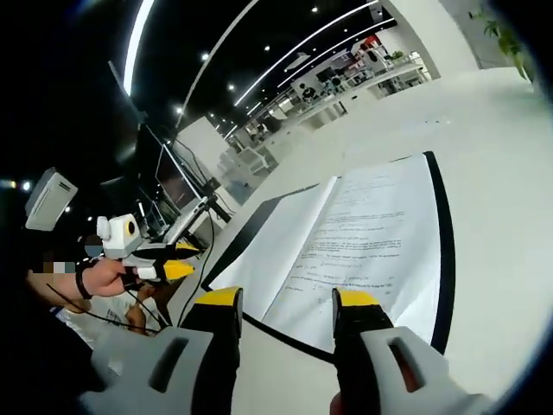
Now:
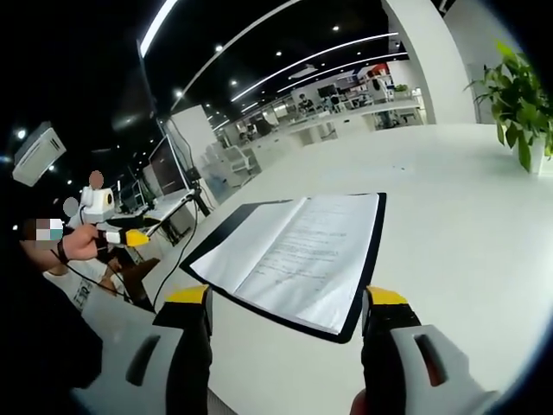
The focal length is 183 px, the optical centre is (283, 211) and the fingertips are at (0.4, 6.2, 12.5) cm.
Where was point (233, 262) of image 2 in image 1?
[259, 274]
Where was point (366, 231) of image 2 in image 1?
[428, 203]
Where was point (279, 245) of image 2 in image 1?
[314, 244]
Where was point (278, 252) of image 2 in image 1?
[314, 255]
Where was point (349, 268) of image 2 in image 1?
[424, 265]
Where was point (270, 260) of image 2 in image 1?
[304, 268]
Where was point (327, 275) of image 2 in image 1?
[394, 281]
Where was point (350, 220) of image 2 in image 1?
[401, 193]
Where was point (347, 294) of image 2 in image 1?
[431, 304]
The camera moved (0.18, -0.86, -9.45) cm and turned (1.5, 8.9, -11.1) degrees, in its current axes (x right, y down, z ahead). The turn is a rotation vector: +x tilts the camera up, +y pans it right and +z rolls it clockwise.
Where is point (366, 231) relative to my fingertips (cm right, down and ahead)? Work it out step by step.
Match in image 1: (428, 203)
Lens distortion: too large to triangulate
Depth ≈ 28.5 cm
Right of the camera ≈ 14.1 cm
Down from the camera ≈ 3.3 cm
Offset = (right, down, depth) - fingertips = (14.1, 3.3, 28.5) - (0.4, 6.2, 12.5) = (13.7, -2.9, 16.0) cm
Would closing now pinch that exact spot? no
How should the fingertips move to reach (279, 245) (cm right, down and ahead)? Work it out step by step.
Match in image 1: (314, 244)
Lens distortion: small
Without the rotation = (314, 244) rotated by (-1.5, -8.9, 11.1) degrees = (278, 251)
Disparity in y = 251 - 245 = 6 px, too small to triangulate
Depth ≈ 34.9 cm
Right of the camera = (x - centre x) * depth / focal length = (279 - 283) * 34.9 / 183 = -0.8 cm
Down from the camera = (y - centre y) * depth / focal length = (245 - 211) * 34.9 / 183 = 6.5 cm
Offset = (right, down, depth) - fingertips = (-0.8, 6.5, 34.9) - (0.4, 6.2, 12.5) = (-1.2, 0.3, 22.4) cm
Would closing now pinch that exact spot? no
